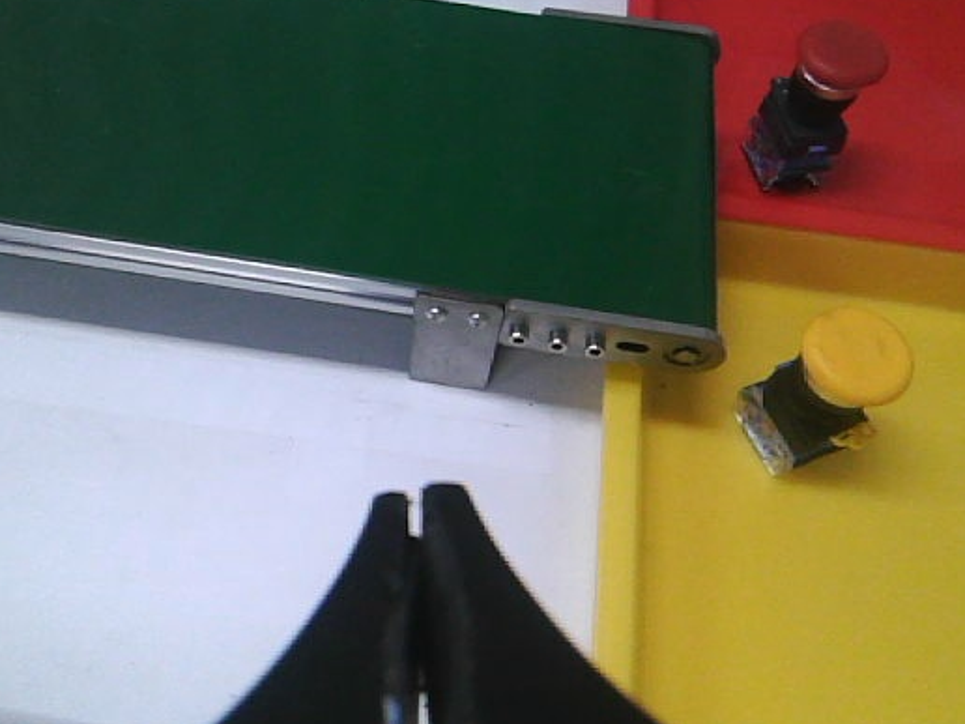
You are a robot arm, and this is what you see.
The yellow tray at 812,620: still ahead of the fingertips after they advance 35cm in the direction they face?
No.
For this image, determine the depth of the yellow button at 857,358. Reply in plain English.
The estimated depth of the yellow button at 857,358 from the camera is 32.5cm.
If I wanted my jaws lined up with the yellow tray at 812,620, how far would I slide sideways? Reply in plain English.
To line the gripper up with the yellow tray at 812,620, it needs to move 14.6cm right.
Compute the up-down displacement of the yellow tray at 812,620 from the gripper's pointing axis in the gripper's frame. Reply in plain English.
In the tool frame, the yellow tray at 812,620's up/down displacement from the approach line is 16.1cm down.
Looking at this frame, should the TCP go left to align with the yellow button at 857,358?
No.
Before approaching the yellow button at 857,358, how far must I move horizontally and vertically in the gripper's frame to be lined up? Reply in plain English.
The sideways and vertical offset from the gripper's axis to the yellow button at 857,358 is 15.1cm right and 5.9cm down.
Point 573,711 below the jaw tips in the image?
Yes.
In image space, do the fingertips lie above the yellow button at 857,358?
No.
